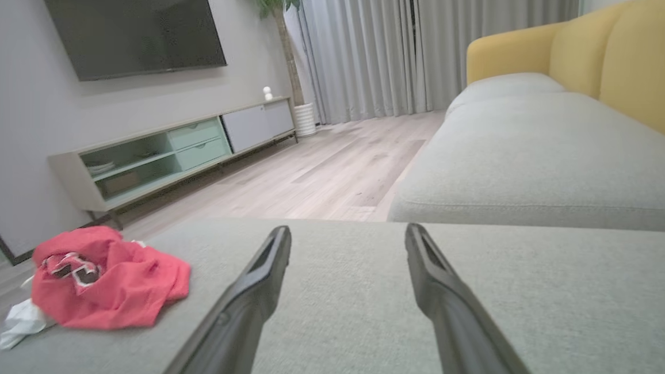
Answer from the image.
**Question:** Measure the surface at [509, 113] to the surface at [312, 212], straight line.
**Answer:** 0.90 m

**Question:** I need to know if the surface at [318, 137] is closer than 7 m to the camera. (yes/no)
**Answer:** yes

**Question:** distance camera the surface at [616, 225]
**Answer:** 0.37 m

